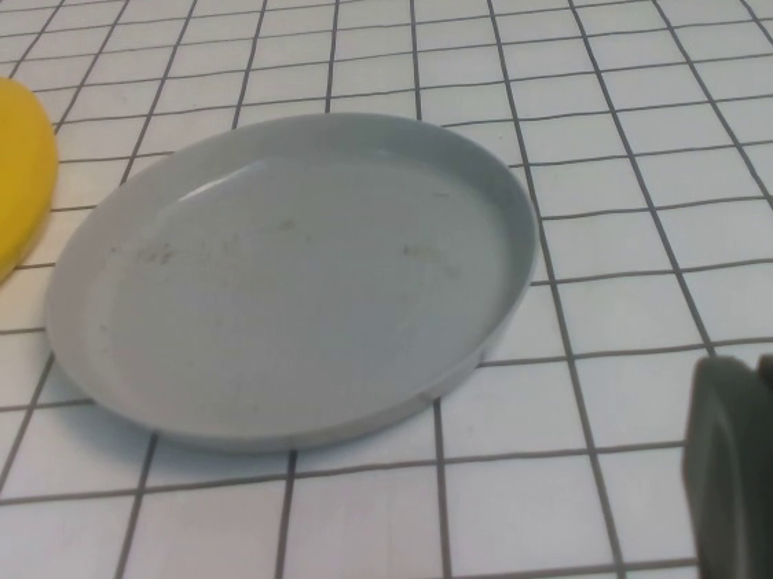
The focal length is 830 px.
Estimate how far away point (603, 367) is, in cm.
28.8
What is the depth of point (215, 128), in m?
0.43
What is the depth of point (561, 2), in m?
0.51
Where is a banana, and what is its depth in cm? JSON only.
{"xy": [21, 187], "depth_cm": 35.5}
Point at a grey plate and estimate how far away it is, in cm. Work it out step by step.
Pixel: (296, 270)
Endpoints: (47, 327), (537, 240)
Size in the image = √((537 - 47)² + (327 - 240)²) = 498 px
Real size ≈ 18.4 cm
Depth = focal length · real size / size in the image = 830 · 18.4 / 498 = 30.7 cm
